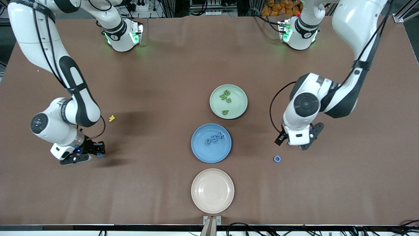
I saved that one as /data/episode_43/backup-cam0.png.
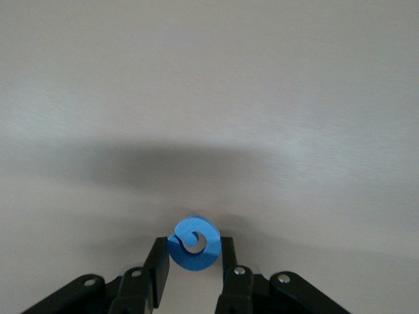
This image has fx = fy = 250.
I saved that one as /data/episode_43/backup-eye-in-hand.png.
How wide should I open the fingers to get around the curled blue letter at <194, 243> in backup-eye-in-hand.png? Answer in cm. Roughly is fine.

3

